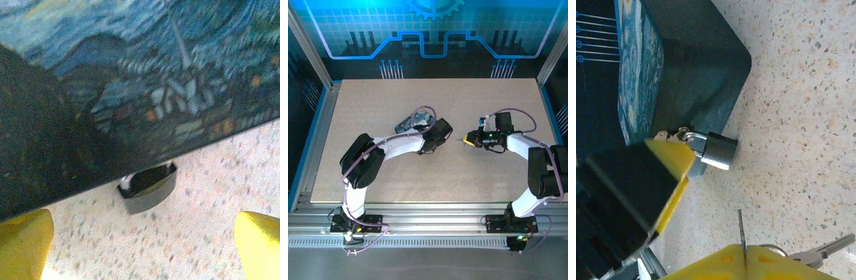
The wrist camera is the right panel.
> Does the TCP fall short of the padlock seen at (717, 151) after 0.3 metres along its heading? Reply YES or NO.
NO.
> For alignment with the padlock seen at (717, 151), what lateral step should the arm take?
Just about 0.025 metres to the left.
